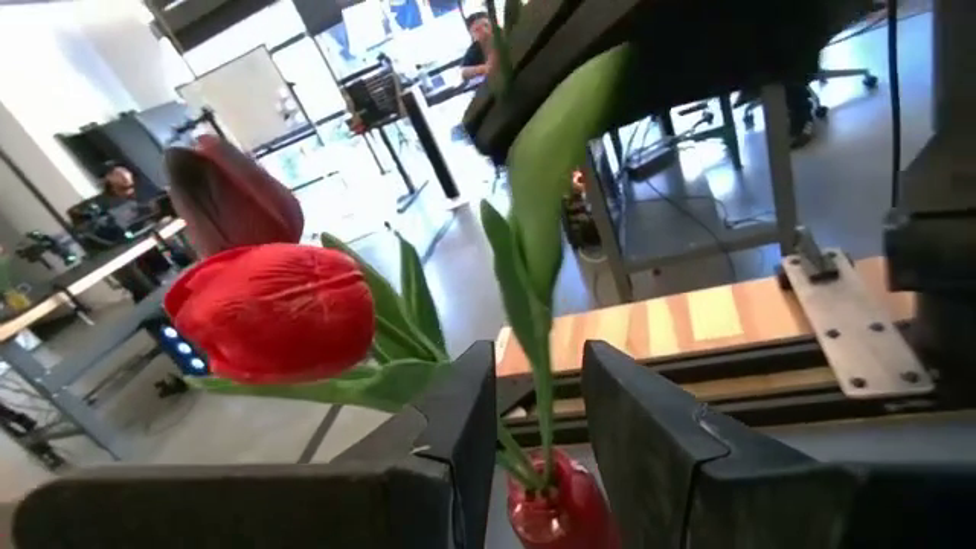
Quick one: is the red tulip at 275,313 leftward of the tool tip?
yes
